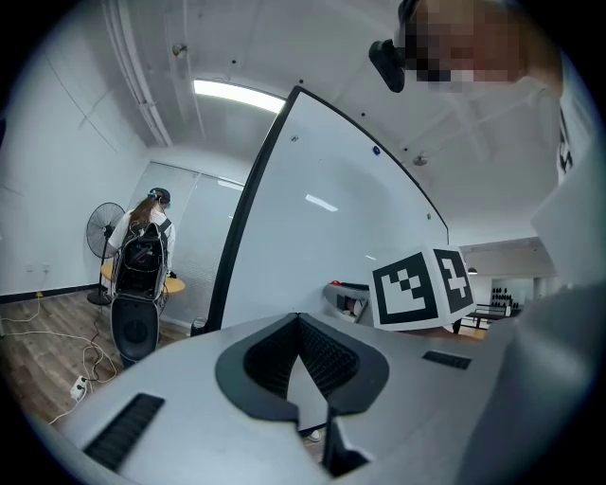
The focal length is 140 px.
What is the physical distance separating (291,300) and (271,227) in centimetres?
12.3

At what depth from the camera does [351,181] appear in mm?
297

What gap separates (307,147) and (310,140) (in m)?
0.021

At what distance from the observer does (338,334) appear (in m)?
0.071

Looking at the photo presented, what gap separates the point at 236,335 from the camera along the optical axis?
0.220 ft

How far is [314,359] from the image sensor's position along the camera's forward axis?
0.258ft

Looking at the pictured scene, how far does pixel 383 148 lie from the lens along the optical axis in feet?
1.229

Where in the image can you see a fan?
[101, 233]

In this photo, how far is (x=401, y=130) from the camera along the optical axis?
1.637 metres

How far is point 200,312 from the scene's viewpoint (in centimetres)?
169.7

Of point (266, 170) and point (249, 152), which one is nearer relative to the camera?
point (266, 170)

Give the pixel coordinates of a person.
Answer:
(165, 226)

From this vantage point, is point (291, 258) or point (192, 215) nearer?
point (291, 258)

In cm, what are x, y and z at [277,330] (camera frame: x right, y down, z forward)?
(-1.5, 5.3, 7.8)

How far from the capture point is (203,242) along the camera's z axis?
189.9 cm

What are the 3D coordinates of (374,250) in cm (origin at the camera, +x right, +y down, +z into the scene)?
(17.1, 1.8, 31.6)

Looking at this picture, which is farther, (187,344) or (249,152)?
(249,152)

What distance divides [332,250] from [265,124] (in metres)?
2.731

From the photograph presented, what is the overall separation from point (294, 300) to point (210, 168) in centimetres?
282.4
